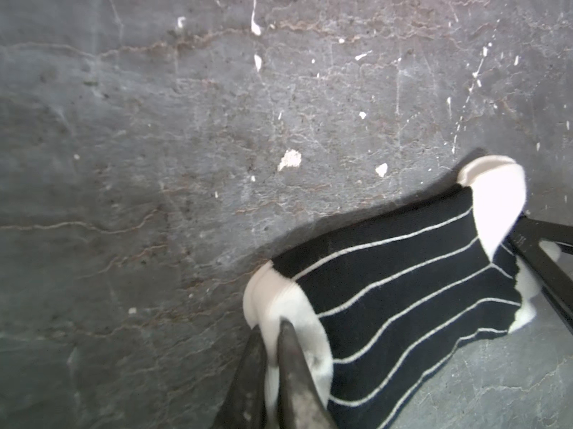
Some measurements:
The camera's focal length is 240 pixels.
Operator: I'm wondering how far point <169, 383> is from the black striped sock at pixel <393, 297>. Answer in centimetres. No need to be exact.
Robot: 10 cm
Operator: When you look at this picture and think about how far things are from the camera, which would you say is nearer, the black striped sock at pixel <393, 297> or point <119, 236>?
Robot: point <119, 236>
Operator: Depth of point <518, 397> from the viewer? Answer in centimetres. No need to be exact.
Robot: 19 cm
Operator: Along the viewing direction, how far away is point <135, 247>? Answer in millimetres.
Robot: 79 mm
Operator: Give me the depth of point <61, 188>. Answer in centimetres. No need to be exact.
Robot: 7 cm
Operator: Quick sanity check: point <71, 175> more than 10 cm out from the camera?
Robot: no
